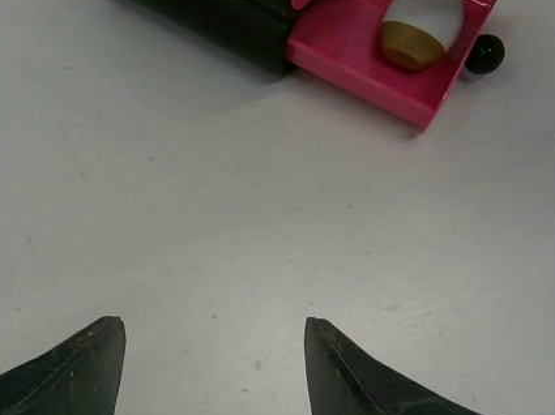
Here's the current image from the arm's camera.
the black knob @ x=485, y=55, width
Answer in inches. approx. 1.0 inches
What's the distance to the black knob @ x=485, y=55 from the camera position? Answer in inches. approx. 15.9 inches
